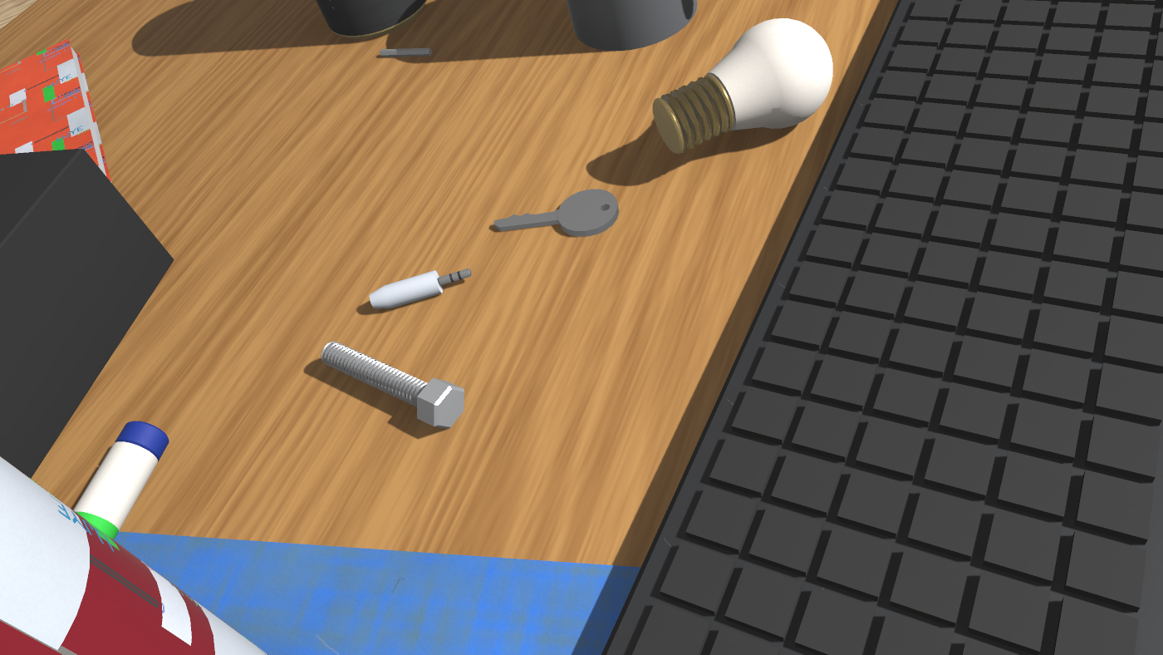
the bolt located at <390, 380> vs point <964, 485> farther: The bolt located at <390, 380>.
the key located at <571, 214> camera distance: 37.1 centimetres.
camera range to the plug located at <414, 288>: 35.6 centimetres.
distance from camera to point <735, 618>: 22.9 centimetres.
